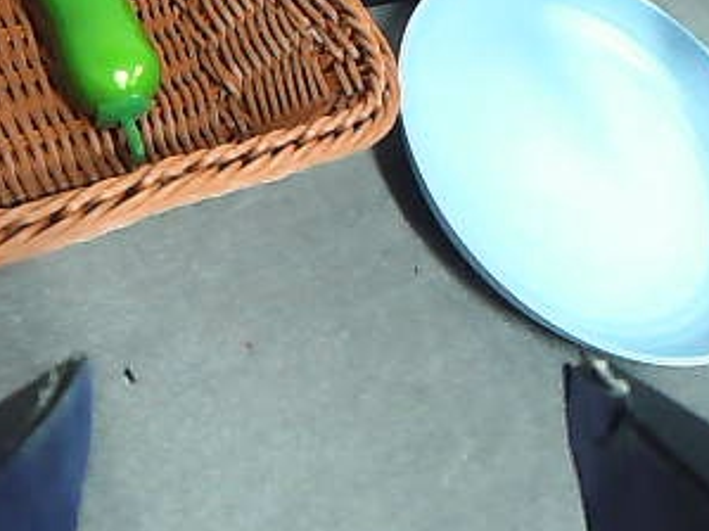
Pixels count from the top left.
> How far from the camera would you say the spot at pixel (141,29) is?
approximately 35.9 centimeters
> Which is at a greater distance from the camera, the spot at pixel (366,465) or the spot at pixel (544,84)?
the spot at pixel (544,84)
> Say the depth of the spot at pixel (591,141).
approximately 48.5 centimeters
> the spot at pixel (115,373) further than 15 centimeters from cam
yes
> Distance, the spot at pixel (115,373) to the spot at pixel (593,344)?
approximately 18.3 centimeters
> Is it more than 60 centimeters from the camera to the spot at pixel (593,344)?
no
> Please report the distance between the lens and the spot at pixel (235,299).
approximately 37.3 centimeters
